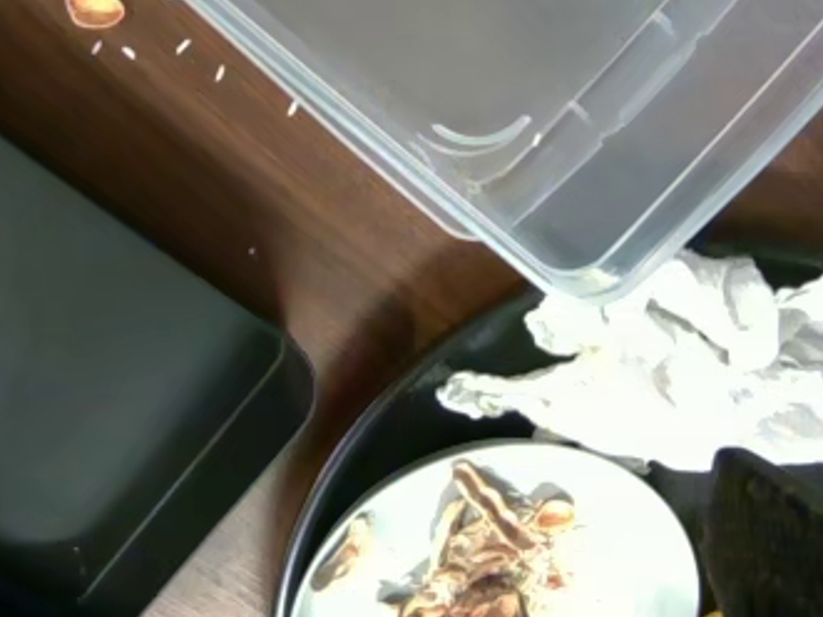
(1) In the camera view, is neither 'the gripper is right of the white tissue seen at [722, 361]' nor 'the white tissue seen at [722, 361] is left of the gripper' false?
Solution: no
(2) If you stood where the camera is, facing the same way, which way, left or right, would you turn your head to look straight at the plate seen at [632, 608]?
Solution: right
